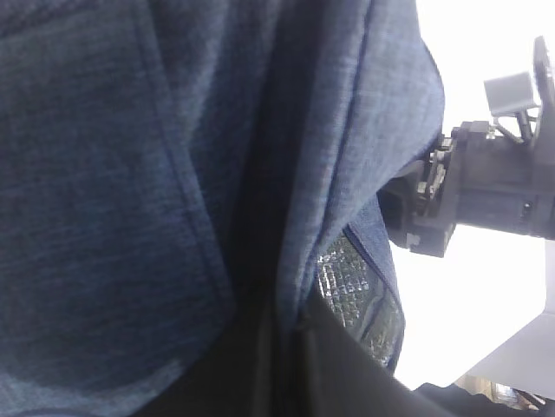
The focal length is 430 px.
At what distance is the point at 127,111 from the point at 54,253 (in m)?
0.036

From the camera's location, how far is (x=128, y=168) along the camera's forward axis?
0.096 meters

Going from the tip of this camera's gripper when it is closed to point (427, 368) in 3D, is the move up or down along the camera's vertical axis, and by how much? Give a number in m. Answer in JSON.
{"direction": "down", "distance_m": 0.173}

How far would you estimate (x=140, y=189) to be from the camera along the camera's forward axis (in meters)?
0.097

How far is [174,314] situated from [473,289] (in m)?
0.580

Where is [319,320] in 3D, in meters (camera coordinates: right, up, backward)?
(0.009, -0.027, -0.093)

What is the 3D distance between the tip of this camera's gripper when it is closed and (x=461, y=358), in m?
0.544

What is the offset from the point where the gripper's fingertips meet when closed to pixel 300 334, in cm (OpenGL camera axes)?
(0.2, 0.3, 3.3)

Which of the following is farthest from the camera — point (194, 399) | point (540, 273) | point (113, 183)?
point (540, 273)

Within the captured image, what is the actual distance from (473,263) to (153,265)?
58.3 cm

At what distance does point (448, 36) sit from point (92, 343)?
1.746 ft

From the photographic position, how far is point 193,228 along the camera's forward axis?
0.101 meters

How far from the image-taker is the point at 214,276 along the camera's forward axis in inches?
4.10

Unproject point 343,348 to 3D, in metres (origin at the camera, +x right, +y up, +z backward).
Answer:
(0.013, -0.029, -0.081)

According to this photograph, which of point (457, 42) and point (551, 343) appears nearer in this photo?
point (457, 42)

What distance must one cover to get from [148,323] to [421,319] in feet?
1.479

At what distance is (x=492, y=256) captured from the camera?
2.110ft

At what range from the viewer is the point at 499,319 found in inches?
26.16

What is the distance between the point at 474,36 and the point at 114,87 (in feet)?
1.943

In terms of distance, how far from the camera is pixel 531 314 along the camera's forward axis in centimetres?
77.8

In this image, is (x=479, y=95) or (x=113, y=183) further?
(x=479, y=95)

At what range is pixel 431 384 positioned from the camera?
0.516 metres

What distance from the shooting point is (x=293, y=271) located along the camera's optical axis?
9.6 centimetres

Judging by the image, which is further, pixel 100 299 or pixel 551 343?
pixel 551 343

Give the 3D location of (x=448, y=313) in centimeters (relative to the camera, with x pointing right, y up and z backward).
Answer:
(21.6, -15.0, -54.3)

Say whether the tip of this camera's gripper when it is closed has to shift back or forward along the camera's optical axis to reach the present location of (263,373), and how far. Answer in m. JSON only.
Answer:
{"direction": "back", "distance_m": 0.046}

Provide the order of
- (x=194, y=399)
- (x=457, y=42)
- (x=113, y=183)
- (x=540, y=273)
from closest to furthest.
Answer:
(x=194, y=399) → (x=113, y=183) → (x=457, y=42) → (x=540, y=273)
